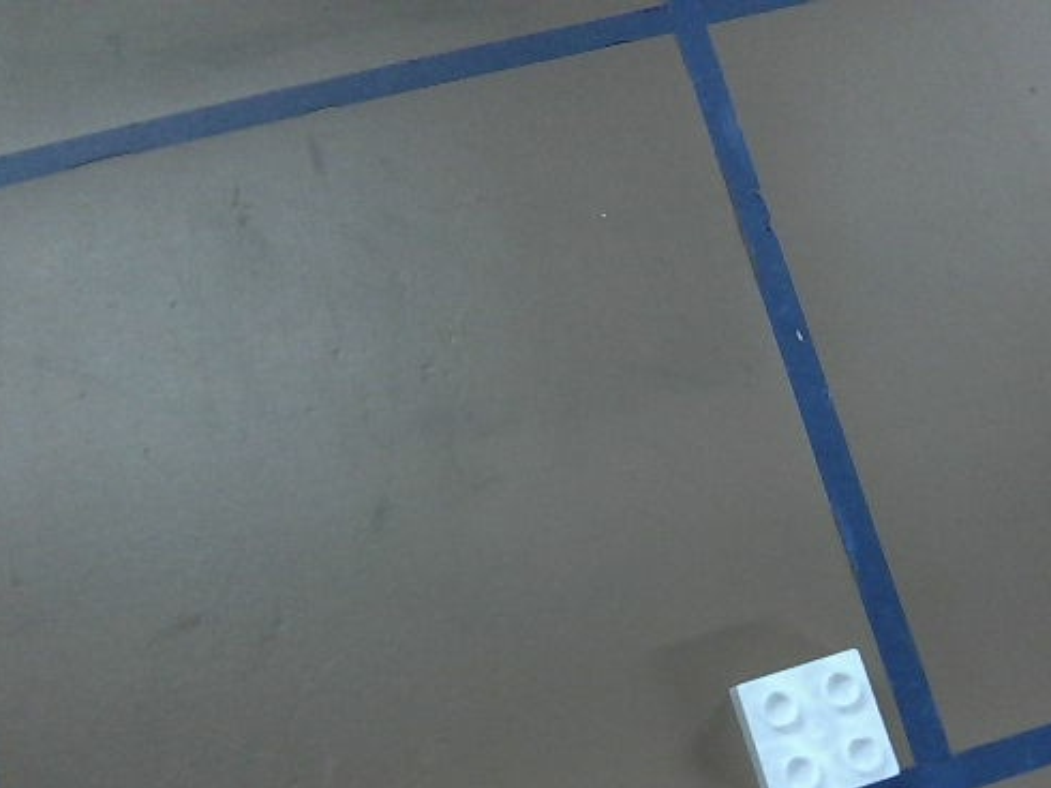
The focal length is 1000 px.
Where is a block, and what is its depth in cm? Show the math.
Pixel: (814, 726)
Edges: (751, 751), (879, 710)
Size in pixels = sqrt((879 - 751)**2 + (751 - 710)**2) = 134 px
Real size ~ 3.3 cm
Distance from the camera = focal length * real size / size in pixels = 1000 * 3.3 / 134 = 24.6 cm
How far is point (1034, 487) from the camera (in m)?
0.278
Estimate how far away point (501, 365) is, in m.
0.282
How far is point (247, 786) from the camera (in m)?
0.255
